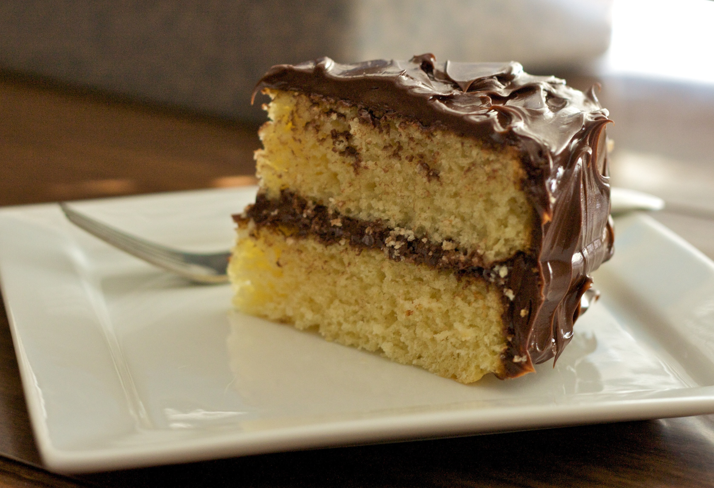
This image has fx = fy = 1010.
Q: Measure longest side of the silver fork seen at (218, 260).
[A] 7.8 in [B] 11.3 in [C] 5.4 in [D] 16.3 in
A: [A]
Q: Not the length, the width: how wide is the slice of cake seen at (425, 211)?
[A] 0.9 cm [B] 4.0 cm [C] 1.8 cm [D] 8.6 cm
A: [D]
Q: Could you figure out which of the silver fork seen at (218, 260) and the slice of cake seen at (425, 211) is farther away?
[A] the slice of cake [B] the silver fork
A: [B]
